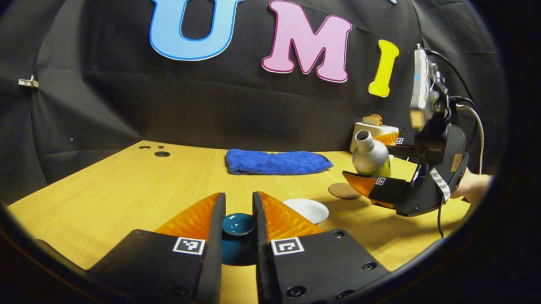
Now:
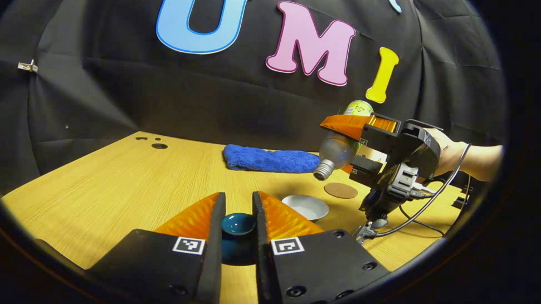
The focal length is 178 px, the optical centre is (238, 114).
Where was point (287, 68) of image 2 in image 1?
[284, 68]
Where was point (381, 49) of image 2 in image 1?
[380, 41]
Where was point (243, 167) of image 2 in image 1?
[245, 172]
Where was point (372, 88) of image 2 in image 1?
[374, 82]
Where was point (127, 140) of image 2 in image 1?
[130, 149]
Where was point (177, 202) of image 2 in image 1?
[176, 208]
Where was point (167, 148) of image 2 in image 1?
[170, 156]
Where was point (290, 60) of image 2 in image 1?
[286, 60]
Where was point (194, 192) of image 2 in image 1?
[194, 198]
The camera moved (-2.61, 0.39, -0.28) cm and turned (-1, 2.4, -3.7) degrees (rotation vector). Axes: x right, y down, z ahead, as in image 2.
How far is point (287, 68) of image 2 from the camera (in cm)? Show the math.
Match in image 1: (284, 68)
Lens distortion: too large to triangulate
Estimated depth ~ 59.2 cm
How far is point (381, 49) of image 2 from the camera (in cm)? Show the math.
Match in image 1: (380, 41)
Lens distortion: too large to triangulate
Estimated depth ~ 60.0 cm
